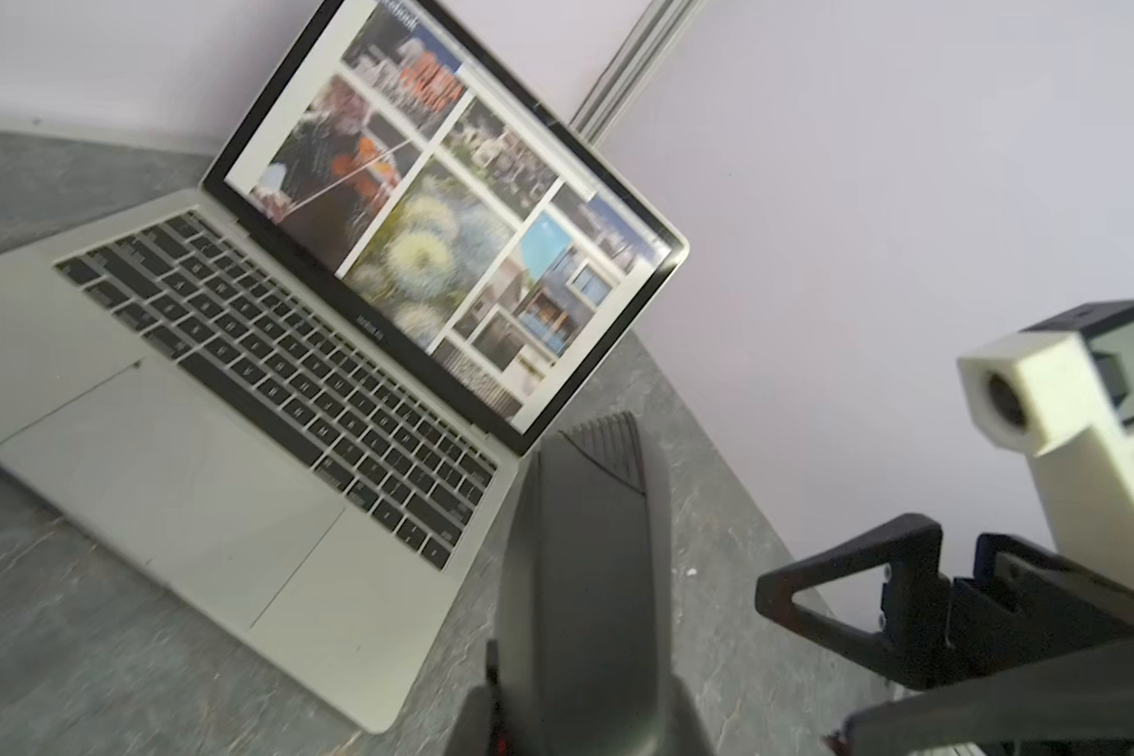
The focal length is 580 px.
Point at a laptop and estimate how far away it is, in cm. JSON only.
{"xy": [274, 368], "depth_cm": 37.9}
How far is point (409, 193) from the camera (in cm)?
42.8
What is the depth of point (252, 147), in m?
0.42
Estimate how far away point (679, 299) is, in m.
0.75
